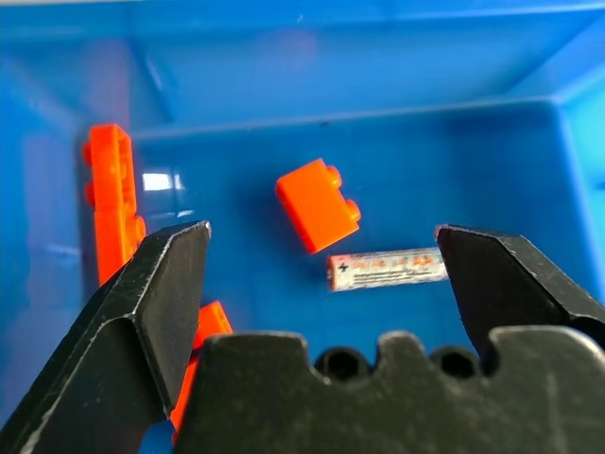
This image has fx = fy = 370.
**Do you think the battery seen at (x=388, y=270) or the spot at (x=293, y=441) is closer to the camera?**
spot at (x=293, y=441)

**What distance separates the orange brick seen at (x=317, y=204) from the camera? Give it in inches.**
5.7

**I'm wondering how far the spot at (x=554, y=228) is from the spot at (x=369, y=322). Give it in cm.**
10.1

